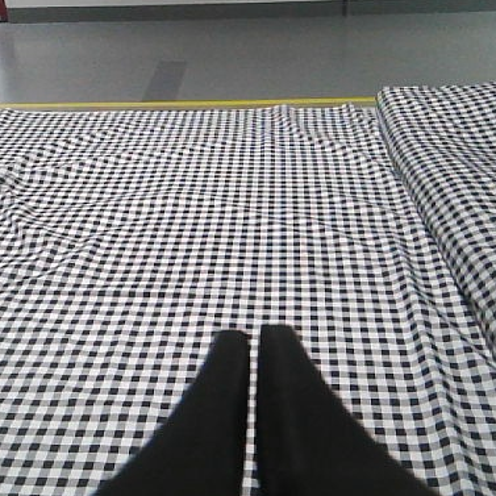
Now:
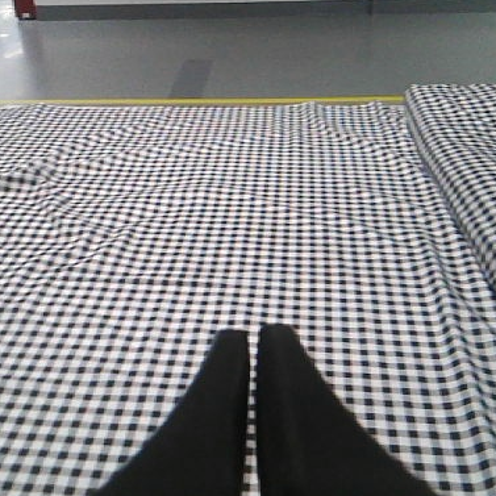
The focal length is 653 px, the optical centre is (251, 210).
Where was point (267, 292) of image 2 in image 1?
[237, 302]
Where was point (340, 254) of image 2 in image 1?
[310, 261]
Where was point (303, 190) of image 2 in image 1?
[274, 195]
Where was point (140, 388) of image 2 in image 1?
[104, 405]
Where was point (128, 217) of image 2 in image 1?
[95, 226]
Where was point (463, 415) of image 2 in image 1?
[432, 425]
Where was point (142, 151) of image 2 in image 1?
[111, 158]
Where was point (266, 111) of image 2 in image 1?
[238, 114]
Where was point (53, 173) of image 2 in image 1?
[18, 181]
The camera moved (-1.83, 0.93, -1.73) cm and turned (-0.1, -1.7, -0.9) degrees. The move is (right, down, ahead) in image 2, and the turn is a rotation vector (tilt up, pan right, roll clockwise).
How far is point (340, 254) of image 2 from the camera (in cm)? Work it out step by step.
Same point in image 1: (310, 261)
Lens distortion: small
Without the rotation = (310, 261) rotated by (0.1, 1.7, 0.9) degrees = (329, 261)
Disparity in x = 329 - 340 = -11 px
Pixels from centre = 329 - 251 = 78 px
Depth = (focal length * move right - pixels from centre * move ahead) / disparity = (653 * (-1.83) - 78 * (-1.73)) / (-11) = (-1194.99 - (-134.94)) / (-11) = -1060.05 / (-11) = 96.4 cm
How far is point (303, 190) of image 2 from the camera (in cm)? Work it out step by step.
Same point in image 1: (274, 195)
Lens distortion: small
Without the rotation = (274, 195) rotated by (0.1, 1.7, 0.9) degrees = (294, 194)
Disparity in x = 294 - 303 = -9 px, too small to triangulate
Estimated depth ~ 115.3 cm
